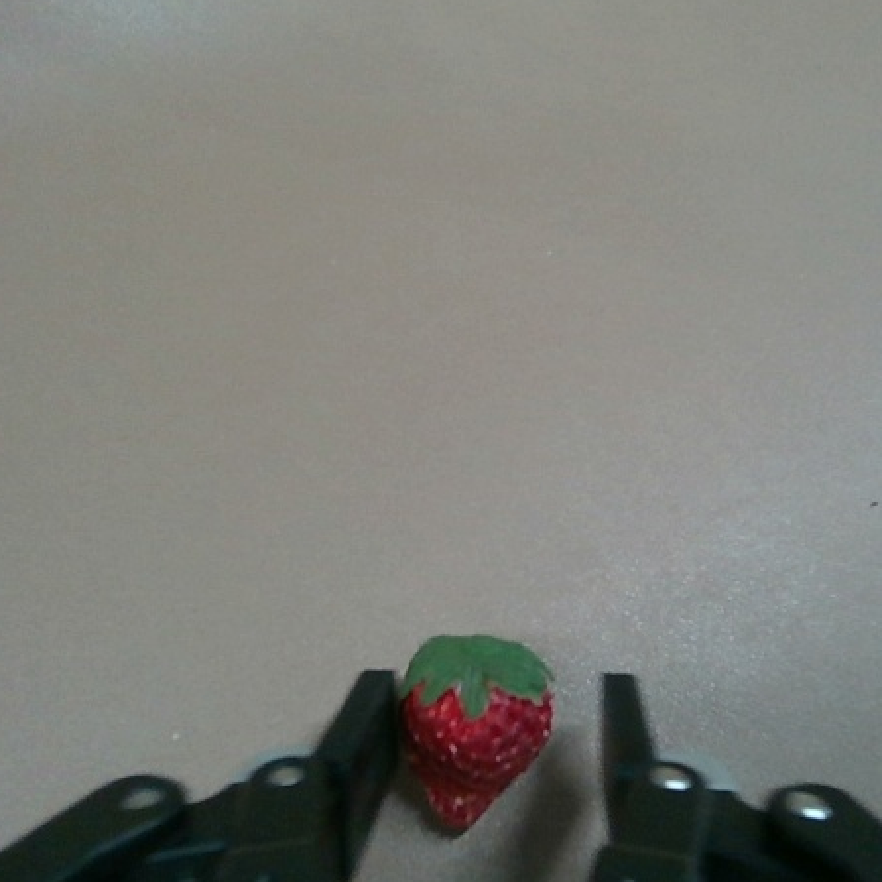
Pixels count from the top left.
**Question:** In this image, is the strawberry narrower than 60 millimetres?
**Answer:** Yes

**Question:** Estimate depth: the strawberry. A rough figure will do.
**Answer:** About 142 millimetres

